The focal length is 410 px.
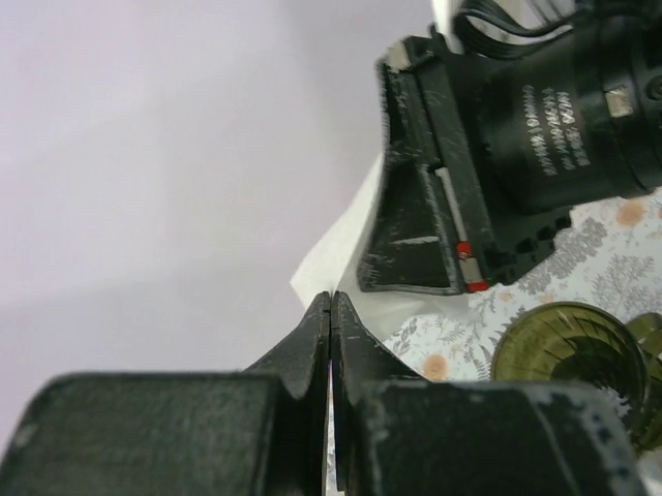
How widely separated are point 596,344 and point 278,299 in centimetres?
55.0

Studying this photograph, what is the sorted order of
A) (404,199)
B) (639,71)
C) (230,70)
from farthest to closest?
(230,70) → (404,199) → (639,71)

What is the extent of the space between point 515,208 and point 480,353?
18.55 inches

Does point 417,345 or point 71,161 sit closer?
point 71,161

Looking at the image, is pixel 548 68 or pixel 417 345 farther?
pixel 417 345

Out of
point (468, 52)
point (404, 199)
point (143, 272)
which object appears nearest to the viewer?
point (468, 52)

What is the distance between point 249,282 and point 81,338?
0.917 ft

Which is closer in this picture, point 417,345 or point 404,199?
point 404,199

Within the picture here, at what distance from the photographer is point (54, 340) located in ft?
2.065

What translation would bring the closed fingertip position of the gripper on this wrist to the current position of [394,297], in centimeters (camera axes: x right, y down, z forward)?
(3.1, 0.5, 5.5)

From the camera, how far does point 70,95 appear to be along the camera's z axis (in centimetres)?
54.4

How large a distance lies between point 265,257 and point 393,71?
1.953ft

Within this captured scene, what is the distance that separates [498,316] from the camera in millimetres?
574

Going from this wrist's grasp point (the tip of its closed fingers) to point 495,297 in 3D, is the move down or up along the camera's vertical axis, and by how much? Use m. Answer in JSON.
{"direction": "down", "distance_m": 0.051}

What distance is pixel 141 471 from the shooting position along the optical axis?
2.9 centimetres

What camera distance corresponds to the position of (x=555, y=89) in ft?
0.397

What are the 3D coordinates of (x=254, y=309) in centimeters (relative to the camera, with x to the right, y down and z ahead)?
(-15.1, 11.1, 74.5)

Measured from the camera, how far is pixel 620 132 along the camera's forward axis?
112 millimetres

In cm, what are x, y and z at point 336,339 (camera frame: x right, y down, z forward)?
(0.0, 2.2, 10.0)

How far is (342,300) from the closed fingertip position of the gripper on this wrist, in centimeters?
1.4

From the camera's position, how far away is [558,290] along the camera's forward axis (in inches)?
20.52

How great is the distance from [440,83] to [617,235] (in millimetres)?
473

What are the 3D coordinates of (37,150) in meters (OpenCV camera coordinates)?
(-0.410, -0.135, 0.548)

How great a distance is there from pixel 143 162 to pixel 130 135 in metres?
0.041

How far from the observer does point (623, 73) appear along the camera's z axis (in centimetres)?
10.8

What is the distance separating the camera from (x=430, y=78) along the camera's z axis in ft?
0.455

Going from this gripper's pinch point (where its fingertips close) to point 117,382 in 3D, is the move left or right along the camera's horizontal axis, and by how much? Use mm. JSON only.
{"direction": "left", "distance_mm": 16}
